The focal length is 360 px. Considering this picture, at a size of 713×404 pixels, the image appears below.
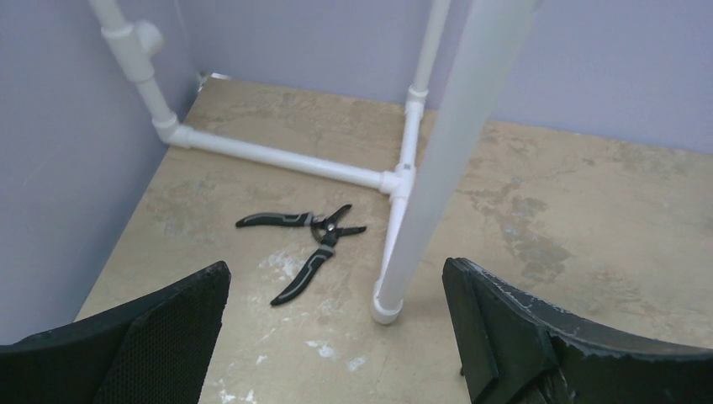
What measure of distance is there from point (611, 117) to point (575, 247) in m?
0.28

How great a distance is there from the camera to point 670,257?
540 mm

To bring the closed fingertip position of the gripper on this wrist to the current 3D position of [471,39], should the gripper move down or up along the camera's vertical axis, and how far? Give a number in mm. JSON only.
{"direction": "up", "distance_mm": 91}

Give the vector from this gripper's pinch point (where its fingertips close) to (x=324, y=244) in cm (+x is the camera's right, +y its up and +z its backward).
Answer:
(-4.3, -2.8, -33.7)

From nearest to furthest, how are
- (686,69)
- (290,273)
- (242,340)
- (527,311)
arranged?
(527,311)
(242,340)
(290,273)
(686,69)

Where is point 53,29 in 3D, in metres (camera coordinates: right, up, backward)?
(-0.306, 0.174, -0.355)

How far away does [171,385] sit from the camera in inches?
3.84

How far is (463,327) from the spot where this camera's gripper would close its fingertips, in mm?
52

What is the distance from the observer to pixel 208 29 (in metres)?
0.60

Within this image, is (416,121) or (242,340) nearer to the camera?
(242,340)

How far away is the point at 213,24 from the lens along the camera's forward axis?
58.9 centimetres

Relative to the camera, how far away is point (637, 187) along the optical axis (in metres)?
0.61

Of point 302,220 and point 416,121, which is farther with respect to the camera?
point 416,121

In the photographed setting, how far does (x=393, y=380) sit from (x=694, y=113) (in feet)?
2.23

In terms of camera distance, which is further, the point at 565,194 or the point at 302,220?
the point at 565,194

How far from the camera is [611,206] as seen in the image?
1.912 feet

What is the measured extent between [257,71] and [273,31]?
8.9cm

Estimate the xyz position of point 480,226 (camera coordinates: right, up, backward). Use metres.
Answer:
(0.175, -0.032, -0.534)

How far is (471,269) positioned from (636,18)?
592mm

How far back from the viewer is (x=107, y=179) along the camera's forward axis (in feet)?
1.50

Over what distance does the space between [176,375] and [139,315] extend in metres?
0.03

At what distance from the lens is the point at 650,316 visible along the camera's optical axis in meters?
0.48

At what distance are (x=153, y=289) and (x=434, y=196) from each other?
0.38 meters

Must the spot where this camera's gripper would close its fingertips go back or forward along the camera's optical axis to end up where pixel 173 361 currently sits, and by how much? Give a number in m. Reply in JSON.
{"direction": "back", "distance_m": 0.050}

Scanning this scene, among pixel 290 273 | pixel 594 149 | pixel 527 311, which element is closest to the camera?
pixel 527 311

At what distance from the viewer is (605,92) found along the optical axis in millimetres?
606

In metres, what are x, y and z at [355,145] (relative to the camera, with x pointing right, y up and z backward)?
(-0.012, 0.099, -0.598)
